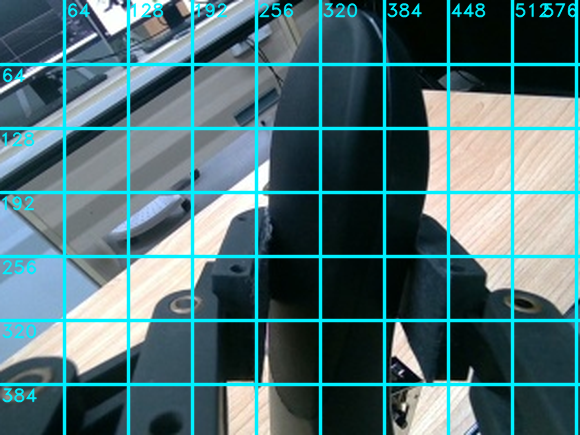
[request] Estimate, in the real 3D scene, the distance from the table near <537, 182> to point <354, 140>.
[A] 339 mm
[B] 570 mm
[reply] A
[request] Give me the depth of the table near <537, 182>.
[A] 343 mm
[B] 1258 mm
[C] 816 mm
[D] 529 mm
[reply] A
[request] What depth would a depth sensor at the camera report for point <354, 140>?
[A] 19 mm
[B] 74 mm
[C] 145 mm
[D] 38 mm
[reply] B
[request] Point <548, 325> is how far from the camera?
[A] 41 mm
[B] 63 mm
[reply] B
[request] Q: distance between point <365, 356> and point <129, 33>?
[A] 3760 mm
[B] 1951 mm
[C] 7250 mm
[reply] B
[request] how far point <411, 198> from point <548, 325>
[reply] 32 mm
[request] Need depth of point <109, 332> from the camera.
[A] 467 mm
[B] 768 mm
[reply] A
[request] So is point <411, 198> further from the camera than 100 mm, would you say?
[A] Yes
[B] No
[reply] B
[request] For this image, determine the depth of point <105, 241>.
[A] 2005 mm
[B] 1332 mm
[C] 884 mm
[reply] A
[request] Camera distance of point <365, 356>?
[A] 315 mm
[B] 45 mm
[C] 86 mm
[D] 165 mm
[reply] C
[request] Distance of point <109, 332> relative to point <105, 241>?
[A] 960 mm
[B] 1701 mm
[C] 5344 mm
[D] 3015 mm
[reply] B
